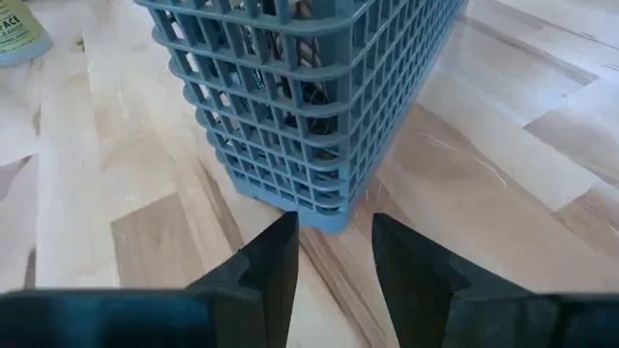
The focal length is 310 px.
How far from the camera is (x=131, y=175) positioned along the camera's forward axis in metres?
0.218

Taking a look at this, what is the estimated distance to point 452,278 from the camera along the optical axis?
6.3 cm

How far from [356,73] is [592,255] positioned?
0.493 feet

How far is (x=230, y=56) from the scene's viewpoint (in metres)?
0.107

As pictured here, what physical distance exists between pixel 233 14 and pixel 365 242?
12.5 cm

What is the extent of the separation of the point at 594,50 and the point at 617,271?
0.639ft

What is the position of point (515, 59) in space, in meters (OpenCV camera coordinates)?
(0.169, -0.091, 0.253)

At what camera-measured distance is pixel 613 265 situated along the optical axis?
0.488ft

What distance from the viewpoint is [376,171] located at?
19.7cm

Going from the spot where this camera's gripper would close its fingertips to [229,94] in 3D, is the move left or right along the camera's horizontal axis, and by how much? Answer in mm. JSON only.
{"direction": "left", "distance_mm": 41}

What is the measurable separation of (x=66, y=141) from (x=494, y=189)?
309mm

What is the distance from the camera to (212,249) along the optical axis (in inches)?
6.92

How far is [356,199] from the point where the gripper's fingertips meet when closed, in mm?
67

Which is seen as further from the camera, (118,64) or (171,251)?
(118,64)

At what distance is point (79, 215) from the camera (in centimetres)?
20.1

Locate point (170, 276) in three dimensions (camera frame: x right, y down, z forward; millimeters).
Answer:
(-74, 57, 168)

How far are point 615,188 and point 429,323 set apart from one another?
0.596 ft

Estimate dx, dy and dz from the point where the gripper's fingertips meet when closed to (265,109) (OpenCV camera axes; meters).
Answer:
(-0.027, -0.043, 0.016)

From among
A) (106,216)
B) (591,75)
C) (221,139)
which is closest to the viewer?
(221,139)

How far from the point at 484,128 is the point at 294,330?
175 mm

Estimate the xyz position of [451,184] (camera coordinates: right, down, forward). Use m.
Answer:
(0.085, 0.008, 0.186)

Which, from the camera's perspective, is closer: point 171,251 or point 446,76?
point 171,251

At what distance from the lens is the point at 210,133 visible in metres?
0.159

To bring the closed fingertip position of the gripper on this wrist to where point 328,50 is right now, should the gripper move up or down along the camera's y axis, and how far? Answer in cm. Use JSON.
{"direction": "up", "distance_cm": 5.4}

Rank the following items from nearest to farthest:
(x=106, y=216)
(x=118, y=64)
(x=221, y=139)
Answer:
(x=221, y=139), (x=106, y=216), (x=118, y=64)

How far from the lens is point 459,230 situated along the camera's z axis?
0.550 feet

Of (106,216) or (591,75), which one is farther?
(591,75)
